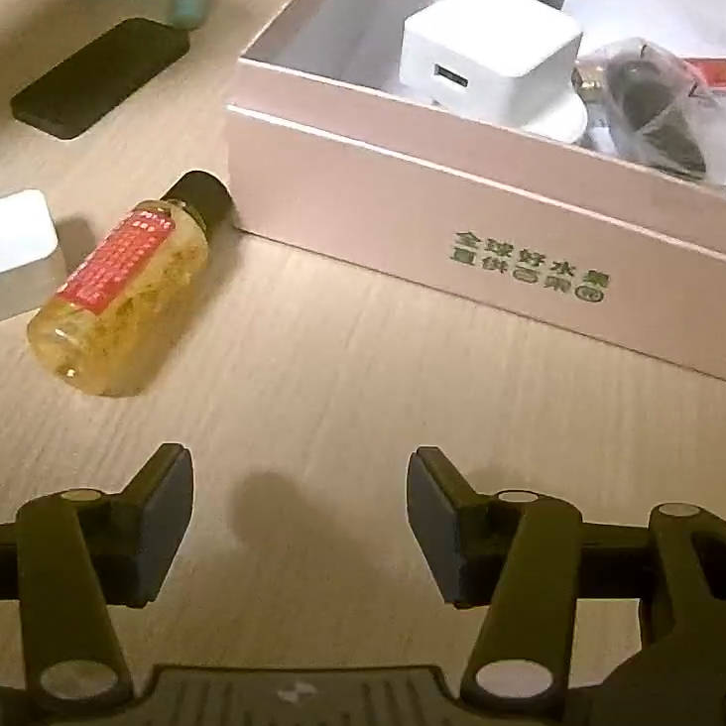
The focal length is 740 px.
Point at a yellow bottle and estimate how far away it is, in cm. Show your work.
Position in the image: (126, 285)
Opposite edges: (97, 247), (171, 303)
Span in pixels = √((171 − 97)² + (303 − 247)²) = 93 px
Physical span ≈ 2.7 cm
Distance from the camera = focal length × physical span ÷ span in pixels = 740 × 2.7 ÷ 93 = 21.5 cm
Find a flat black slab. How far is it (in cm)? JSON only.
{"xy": [100, 77], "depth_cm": 30.4}
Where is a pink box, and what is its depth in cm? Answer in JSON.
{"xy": [533, 255], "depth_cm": 20.9}
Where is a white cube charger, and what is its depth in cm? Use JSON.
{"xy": [488, 66], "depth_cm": 21.2}
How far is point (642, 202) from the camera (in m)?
0.182
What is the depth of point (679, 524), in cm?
8.1
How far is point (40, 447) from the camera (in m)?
0.195
